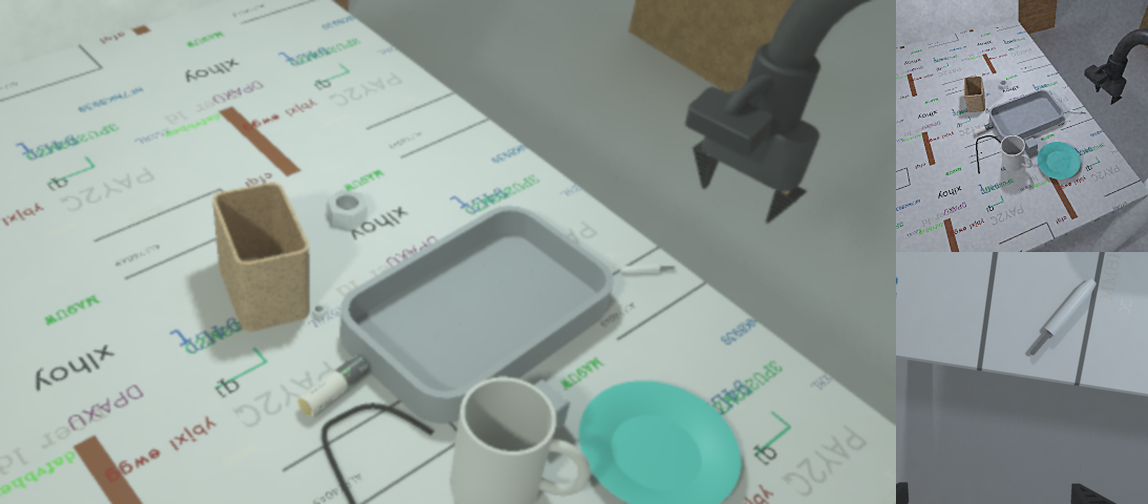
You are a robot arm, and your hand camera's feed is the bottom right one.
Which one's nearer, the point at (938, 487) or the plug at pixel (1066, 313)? It looks like the plug at pixel (1066, 313) is nearer.
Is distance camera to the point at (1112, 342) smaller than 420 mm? yep
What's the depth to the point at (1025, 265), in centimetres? Roughly 18.6 cm.
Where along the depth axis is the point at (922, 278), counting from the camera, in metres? Approximately 0.185 m.
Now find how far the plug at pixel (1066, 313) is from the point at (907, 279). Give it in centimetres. 10.3 cm or so.
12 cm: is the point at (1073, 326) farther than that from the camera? yep
